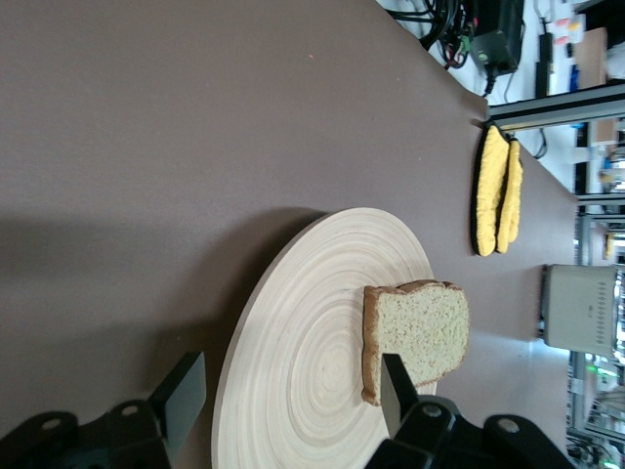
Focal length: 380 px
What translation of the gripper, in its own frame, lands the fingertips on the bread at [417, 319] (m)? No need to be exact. Right 0.12 meters, down 0.04 meters, forward 0.23 meters.
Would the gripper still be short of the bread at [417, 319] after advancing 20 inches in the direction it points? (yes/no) No.
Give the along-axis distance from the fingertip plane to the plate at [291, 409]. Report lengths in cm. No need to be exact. About 14 centimeters.
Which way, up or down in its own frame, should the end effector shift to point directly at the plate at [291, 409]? Down.
